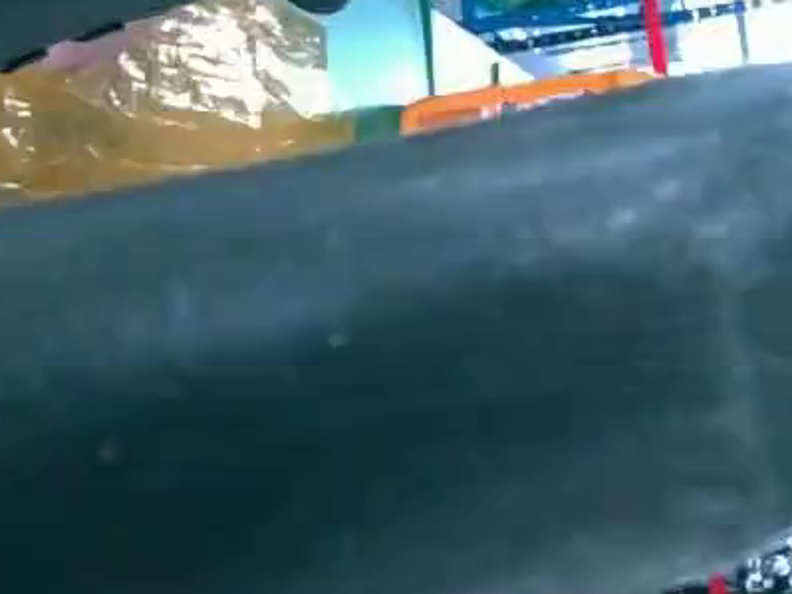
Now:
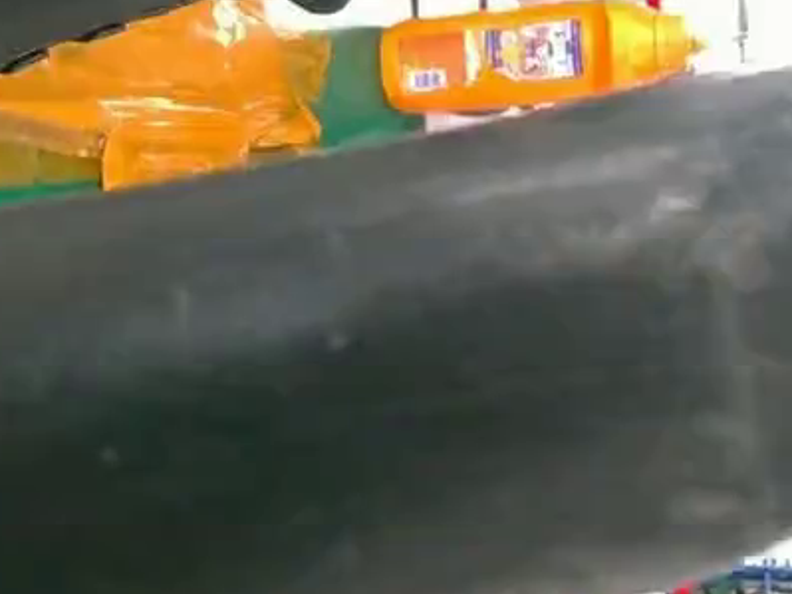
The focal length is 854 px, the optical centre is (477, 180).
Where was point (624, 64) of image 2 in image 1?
hidden
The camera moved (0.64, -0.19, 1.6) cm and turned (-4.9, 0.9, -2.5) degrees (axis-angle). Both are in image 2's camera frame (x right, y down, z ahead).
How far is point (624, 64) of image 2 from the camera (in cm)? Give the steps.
Same point in image 1: hidden, so can't triangulate
Estimated depth ≈ 63.1 cm
